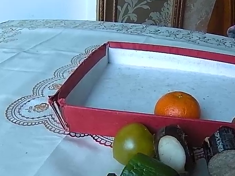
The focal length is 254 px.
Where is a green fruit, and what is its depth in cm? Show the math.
Pixel: (132, 143)
Opposite edges: (112, 148), (153, 137)
Span in the image = √((153 − 112)² + (148 − 137)²) = 42 px
True span ≈ 3.3 cm
Distance from the camera = focal length × true span / span in the image = 254 × 3.3 / 42 = 20.0 cm
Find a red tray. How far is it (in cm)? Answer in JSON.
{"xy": [203, 130], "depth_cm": 21.0}
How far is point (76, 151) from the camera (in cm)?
20.9
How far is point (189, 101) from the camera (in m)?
0.230
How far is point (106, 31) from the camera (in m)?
0.566
